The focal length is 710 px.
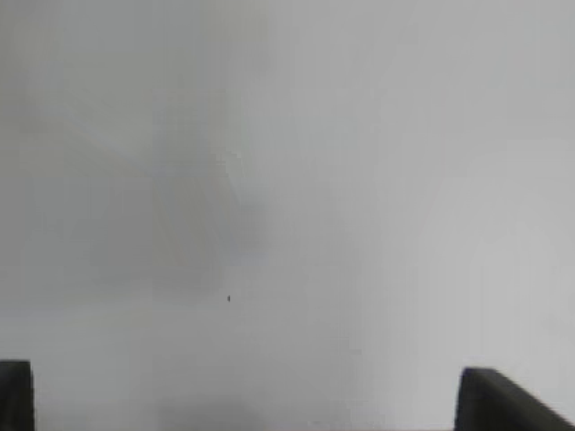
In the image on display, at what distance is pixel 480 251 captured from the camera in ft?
0.90

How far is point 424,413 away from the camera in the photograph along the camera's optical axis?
0.28 metres

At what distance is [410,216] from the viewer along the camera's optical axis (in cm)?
27.3

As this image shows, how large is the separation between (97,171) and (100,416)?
0.10 metres

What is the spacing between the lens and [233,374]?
27.4 centimetres

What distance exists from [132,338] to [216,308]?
3.5cm

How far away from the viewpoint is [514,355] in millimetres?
277

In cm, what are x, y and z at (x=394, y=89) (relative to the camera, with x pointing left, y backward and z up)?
(-4.0, -27.1, 4.7)

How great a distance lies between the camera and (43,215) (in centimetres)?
26.9

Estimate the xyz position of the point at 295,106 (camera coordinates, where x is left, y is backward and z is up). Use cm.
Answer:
(-0.3, -27.0, 4.2)

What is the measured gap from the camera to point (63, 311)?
27.1 cm

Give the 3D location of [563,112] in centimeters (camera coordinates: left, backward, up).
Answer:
(-10.2, -27.3, 3.8)

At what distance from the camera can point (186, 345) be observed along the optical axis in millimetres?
273

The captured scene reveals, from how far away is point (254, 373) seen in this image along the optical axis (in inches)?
10.80

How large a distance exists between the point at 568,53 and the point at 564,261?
7.7cm

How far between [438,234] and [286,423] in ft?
0.31

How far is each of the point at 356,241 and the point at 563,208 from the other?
78 millimetres
